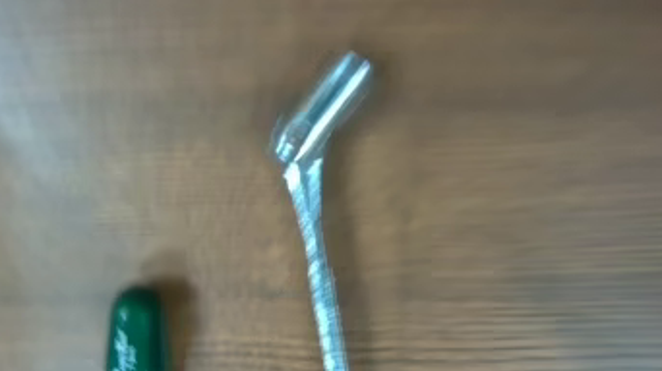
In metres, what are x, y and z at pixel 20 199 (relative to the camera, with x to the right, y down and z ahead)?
(-0.099, 0.005, 0.195)

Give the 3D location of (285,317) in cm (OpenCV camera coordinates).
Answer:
(-1.5, 4.2, 19.8)

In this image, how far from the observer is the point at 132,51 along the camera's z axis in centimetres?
18.8

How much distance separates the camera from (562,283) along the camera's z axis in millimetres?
195

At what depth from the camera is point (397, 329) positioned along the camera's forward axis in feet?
0.649

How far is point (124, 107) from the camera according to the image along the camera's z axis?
0.625 feet

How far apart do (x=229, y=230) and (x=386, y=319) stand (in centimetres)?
5.7

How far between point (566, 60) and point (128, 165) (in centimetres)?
13.4

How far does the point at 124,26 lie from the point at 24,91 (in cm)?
3.8

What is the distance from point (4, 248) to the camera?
0.197 meters

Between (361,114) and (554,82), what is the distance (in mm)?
57

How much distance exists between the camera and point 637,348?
0.646 ft

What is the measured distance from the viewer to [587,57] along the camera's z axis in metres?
0.186

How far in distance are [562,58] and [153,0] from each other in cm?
12.1

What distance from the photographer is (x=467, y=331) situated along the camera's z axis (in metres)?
0.197

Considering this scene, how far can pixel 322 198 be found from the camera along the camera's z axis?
0.193 metres

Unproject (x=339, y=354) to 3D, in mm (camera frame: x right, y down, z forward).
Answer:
(3, 54, 199)

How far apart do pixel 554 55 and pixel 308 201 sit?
8.3cm
